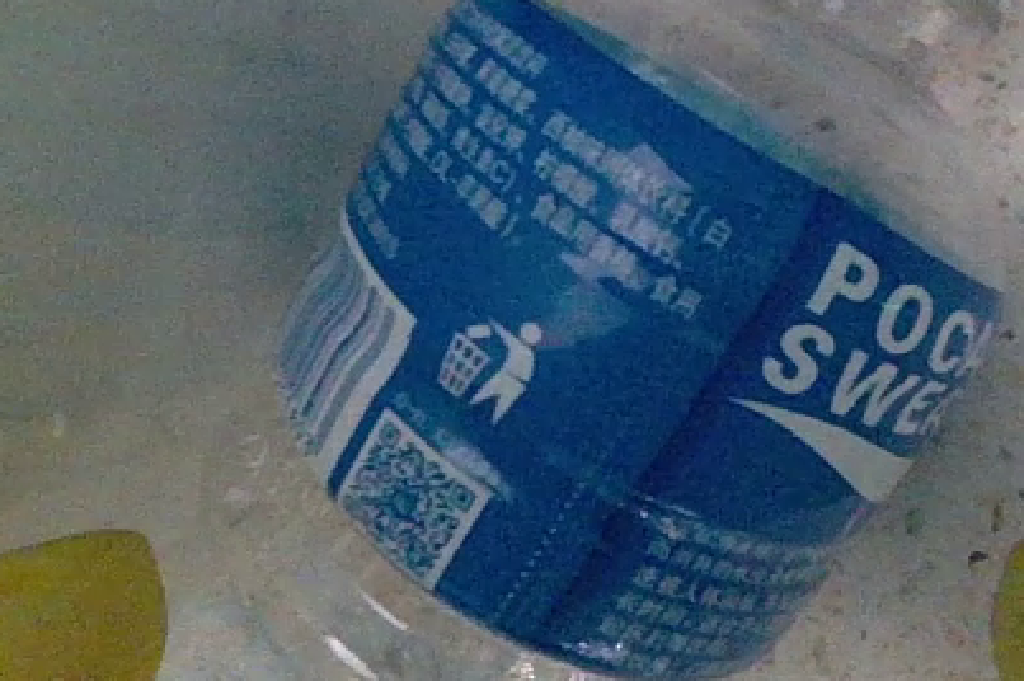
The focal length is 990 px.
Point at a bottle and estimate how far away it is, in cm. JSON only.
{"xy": [644, 311], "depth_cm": 7.5}
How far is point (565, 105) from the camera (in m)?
0.08
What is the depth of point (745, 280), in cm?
7.3
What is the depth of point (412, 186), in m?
0.09
